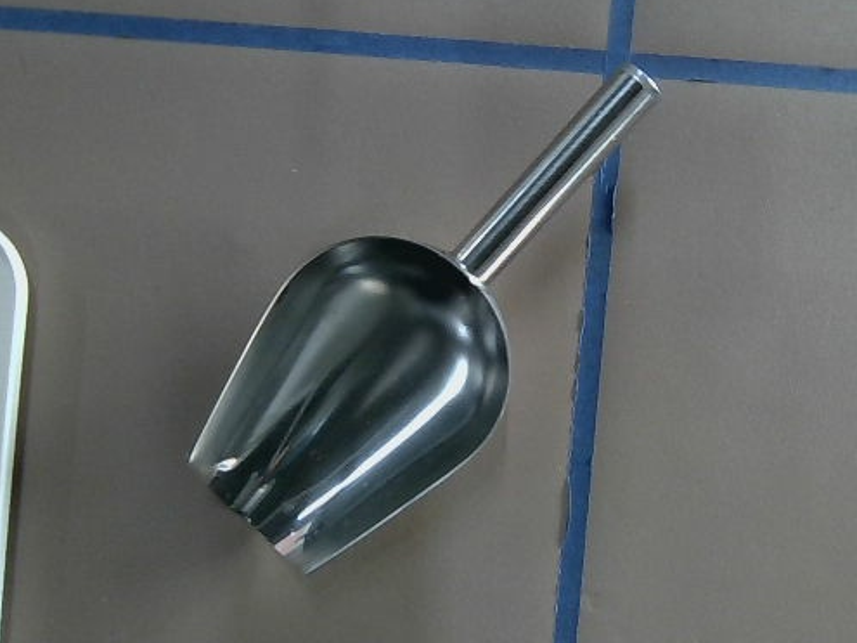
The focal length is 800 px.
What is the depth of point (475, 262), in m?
0.297
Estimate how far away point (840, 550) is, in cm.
33.8
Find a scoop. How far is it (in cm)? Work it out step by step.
Position in the image: (374, 392)
Edges: (235, 512), (657, 89)
Apparent size = √((657 − 235)² + (512 − 89)²) = 598 px
Physical size ≈ 23.7 cm
Depth = focal length × physical size / apparent size = 800 × 23.7 / 598 = 31.7 cm
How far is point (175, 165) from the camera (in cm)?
34.5
